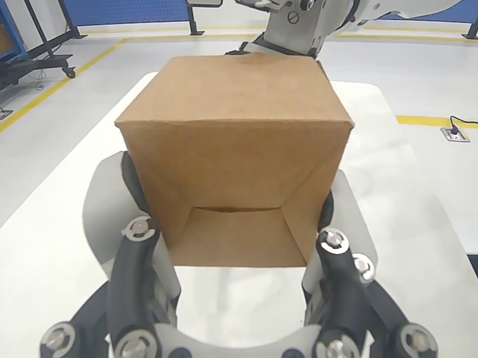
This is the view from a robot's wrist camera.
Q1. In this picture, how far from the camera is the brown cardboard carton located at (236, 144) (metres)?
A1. Around 0.093 metres

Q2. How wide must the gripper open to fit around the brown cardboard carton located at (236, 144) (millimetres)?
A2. Around 75 millimetres

